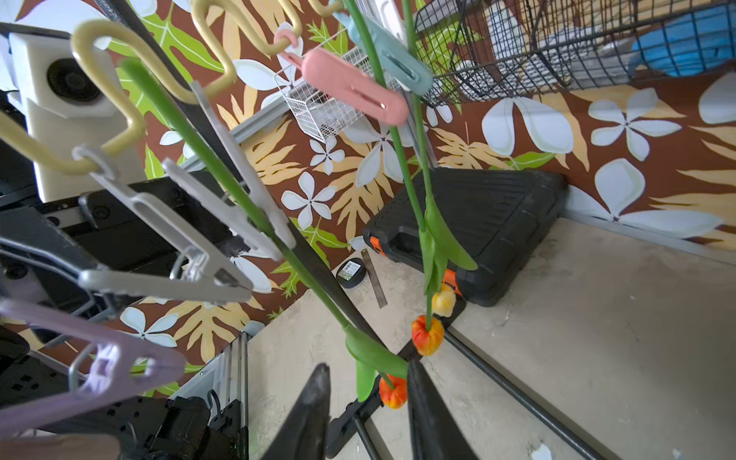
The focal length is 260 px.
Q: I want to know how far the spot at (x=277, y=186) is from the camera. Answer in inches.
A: 26.0 inches, roughly.
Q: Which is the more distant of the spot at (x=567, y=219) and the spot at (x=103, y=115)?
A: Probably the spot at (x=567, y=219).
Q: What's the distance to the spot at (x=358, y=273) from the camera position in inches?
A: About 25.4 inches.
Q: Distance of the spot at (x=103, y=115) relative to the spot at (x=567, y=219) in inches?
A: 24.5 inches
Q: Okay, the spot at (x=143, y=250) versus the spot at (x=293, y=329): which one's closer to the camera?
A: The closer one is the spot at (x=143, y=250).
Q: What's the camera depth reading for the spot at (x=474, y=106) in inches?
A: The camera is 22.0 inches from the spot at (x=474, y=106).
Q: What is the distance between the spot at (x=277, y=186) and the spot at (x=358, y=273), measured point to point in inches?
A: About 11.5 inches.
